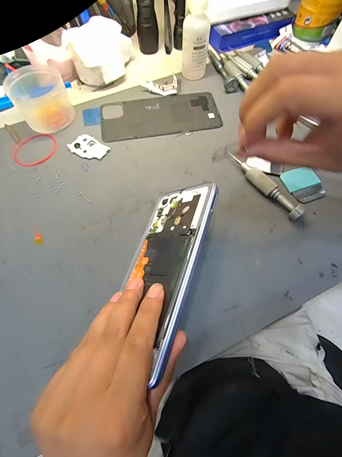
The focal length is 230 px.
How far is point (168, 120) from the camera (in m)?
0.308
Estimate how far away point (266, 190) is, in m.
0.245
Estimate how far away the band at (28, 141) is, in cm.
28.4
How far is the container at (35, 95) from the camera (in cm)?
29.1
